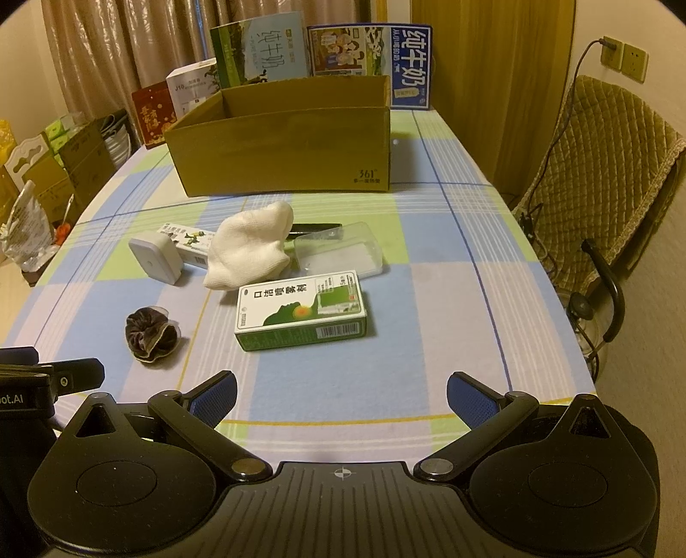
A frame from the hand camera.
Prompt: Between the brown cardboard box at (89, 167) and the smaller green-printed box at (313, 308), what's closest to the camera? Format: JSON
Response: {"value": "smaller green-printed box"}

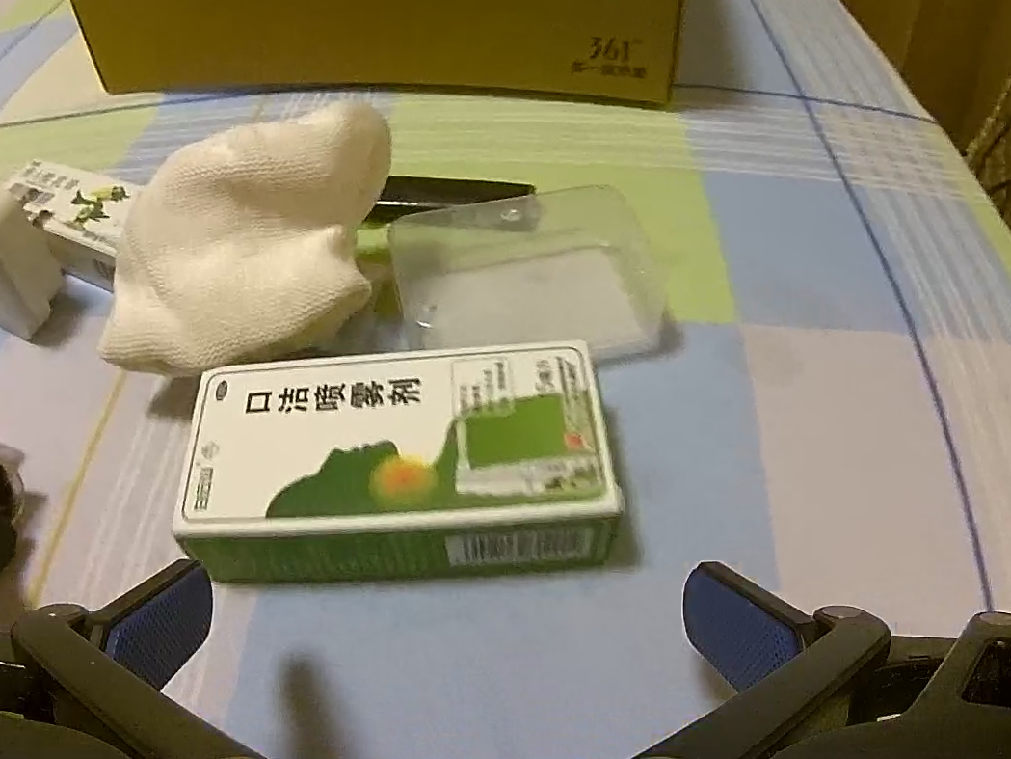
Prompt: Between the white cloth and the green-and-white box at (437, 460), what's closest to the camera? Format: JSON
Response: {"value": "green-and-white box"}

